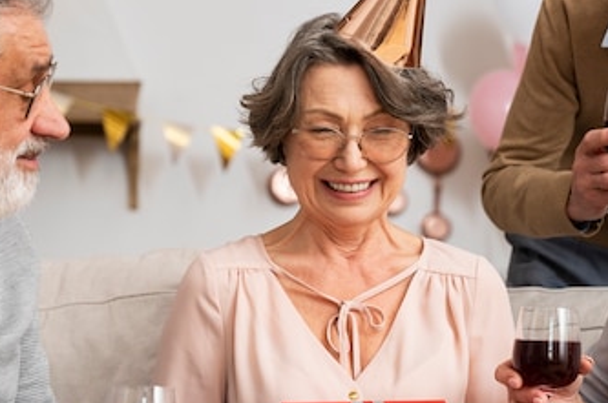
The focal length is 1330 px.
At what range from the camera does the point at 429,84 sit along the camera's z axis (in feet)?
7.47

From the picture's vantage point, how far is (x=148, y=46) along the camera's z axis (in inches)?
240

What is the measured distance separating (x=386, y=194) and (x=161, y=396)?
0.69 meters

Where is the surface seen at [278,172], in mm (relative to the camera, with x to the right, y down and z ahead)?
(-115, -132, 6019)

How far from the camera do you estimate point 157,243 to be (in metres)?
6.14

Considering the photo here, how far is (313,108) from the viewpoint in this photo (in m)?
2.22

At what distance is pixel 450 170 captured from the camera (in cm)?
617

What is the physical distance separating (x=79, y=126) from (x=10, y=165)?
4.13 metres

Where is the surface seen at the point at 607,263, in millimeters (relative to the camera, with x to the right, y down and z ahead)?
(679, 139, 2947)

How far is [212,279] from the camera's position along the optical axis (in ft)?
7.26

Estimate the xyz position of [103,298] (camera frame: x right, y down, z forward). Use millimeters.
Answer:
(-390, 188, 2602)

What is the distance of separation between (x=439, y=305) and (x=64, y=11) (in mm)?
3970

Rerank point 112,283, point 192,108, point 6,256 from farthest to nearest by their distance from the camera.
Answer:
point 192,108 > point 112,283 > point 6,256

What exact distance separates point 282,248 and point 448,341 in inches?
12.9

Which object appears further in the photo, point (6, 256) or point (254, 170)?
point (254, 170)

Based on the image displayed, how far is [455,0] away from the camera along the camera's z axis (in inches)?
244

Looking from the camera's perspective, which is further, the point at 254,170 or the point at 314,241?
the point at 254,170

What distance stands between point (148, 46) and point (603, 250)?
3536 mm

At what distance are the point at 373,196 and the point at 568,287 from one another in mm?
885

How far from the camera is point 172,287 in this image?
8.61ft

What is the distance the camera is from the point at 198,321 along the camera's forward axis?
7.21ft

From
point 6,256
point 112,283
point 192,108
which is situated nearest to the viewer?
point 6,256

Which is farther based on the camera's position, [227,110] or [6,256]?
[227,110]
